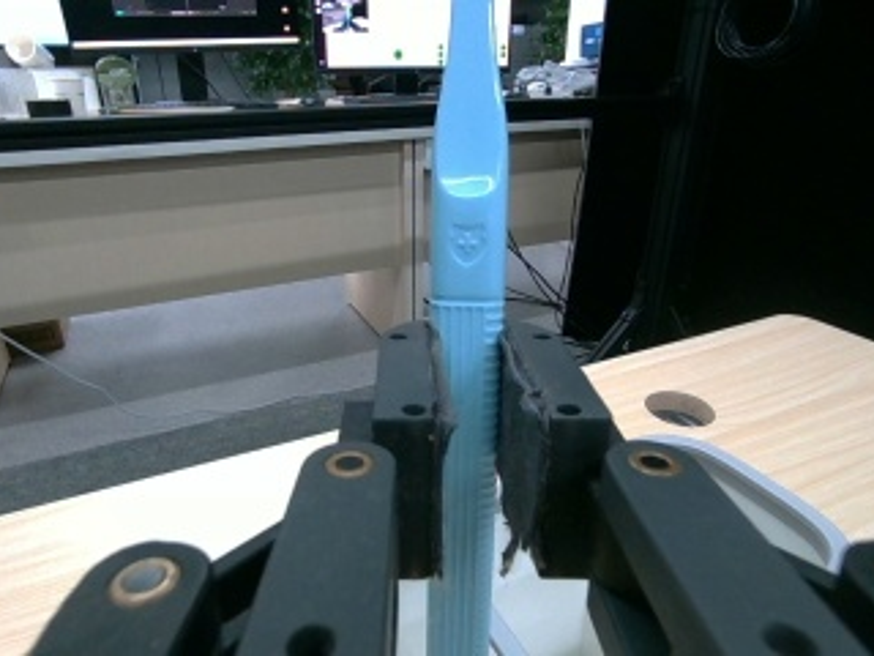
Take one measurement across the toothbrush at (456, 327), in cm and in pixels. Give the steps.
True size ≈ 1.1 cm
Edge pixels: (432, 327), (500, 328)
Size in pixels = √((500 - 432)² + (328 - 327)²) = 68 px
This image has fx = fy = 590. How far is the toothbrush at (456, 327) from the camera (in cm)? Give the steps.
Distance = focal length × true size / size in pixels = 590 × 1.1 / 68 = 9.5 cm
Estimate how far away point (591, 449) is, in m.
0.07
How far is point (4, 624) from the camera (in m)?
0.28
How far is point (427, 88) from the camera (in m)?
1.90
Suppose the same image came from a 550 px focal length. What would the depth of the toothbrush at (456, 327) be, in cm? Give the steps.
Distance = focal length × true size / size in pixels = 550 × 1.1 / 68 = 8.9 cm
